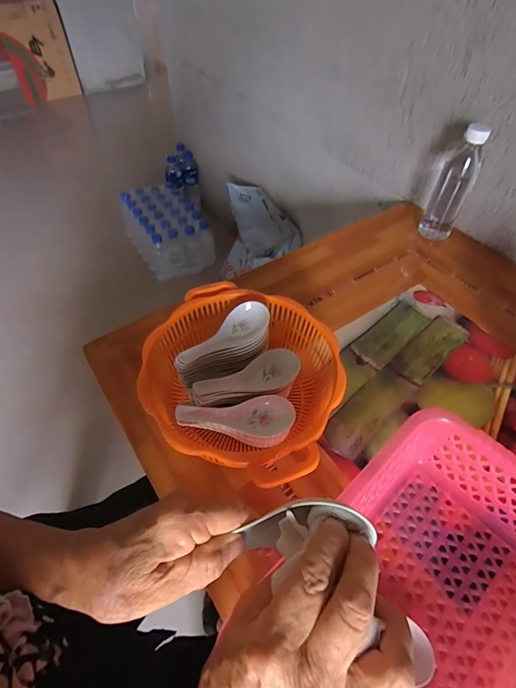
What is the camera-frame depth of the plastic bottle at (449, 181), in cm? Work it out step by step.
Opposite edges: (482, 124), (426, 239)
Actual span across the view ~ 21.5 cm
Span in the image = sqrt((482 - 426)**2 + (239 - 124)**2) = 128 px
Focal length ~ 380 px
Depth = focal length * actual span / span in the image = 380 * 21.5 / 128 = 63.8 cm
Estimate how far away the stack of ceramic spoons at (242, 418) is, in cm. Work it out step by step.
Opposite edges: (177, 424), (295, 411)
Actual span across the view ~ 12.7 cm
Span in the image = sqrt((295 - 177)**2 + (424 - 411)**2) = 119 px
Depth = focal length * actual span / span in the image = 380 * 12.7 / 119 = 40.6 cm
